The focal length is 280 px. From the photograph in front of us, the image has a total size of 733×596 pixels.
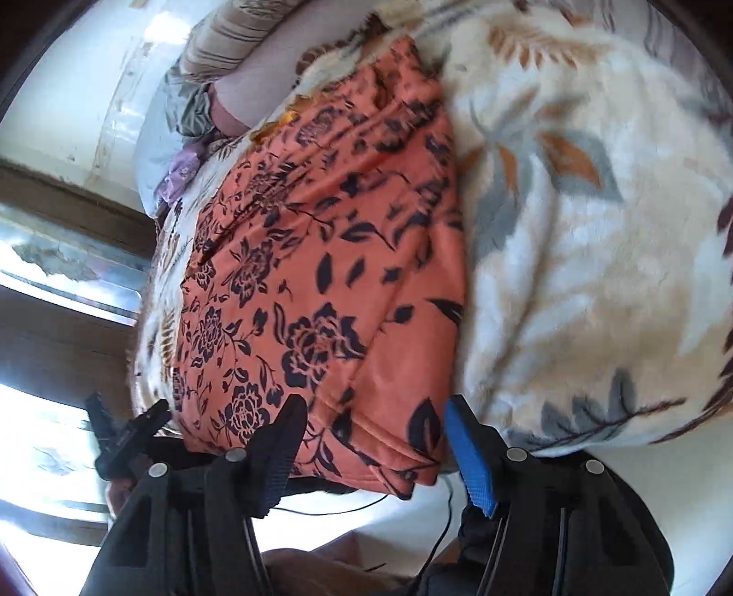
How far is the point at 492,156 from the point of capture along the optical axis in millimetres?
159

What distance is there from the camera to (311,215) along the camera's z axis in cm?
25.1

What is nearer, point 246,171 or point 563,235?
point 563,235

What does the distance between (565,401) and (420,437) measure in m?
0.077

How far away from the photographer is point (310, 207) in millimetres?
250

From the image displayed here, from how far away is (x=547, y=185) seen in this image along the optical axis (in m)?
0.122

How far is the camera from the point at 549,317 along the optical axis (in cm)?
11.4

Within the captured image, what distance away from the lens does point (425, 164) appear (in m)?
0.189

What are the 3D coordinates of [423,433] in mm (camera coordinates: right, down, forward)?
(30, 70, 132)

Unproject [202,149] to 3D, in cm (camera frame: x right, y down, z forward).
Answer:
(-49.4, -46.2, 66.4)

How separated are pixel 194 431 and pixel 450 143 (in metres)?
0.452

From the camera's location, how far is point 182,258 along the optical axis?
1.853ft

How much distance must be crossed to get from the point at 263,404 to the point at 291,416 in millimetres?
142

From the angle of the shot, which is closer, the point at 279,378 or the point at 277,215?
the point at 279,378

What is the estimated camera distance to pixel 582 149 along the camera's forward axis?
0.116 metres

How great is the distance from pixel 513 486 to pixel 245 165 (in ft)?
1.694

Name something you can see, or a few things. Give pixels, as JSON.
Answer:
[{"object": "window", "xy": [67, 257]}]

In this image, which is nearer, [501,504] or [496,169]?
[501,504]
